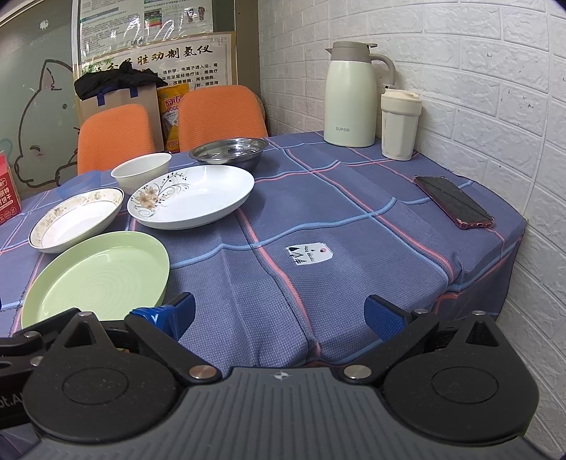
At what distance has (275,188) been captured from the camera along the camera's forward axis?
15.76 inches

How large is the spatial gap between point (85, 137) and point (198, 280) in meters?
1.02

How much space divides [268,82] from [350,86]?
917mm

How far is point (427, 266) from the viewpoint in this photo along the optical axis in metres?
0.24

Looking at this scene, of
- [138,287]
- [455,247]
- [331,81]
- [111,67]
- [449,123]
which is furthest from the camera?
[111,67]

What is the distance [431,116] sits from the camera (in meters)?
0.47

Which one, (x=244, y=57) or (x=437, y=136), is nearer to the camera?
(x=437, y=136)

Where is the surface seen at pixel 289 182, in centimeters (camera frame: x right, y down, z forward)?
(1.1, -7.9, 42.0)

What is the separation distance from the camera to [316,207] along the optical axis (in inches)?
13.74

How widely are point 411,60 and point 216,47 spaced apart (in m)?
1.19

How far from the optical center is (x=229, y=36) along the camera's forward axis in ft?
3.87

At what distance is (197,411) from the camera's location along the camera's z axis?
41 mm

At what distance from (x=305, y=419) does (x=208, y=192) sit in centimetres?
38.4

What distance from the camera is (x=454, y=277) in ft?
0.75

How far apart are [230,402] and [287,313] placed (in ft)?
0.50

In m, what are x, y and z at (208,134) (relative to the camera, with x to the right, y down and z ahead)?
(-0.306, -0.396, 1.006)

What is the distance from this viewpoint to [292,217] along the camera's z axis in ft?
1.07

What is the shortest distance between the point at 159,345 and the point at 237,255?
0.20m

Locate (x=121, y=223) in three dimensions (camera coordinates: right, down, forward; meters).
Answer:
(-0.234, -0.011, 0.333)

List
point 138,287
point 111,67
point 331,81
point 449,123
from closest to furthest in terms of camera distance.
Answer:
1. point 138,287
2. point 449,123
3. point 331,81
4. point 111,67

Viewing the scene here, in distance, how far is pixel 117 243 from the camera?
0.27m

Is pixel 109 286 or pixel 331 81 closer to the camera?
pixel 109 286

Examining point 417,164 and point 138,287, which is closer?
point 138,287
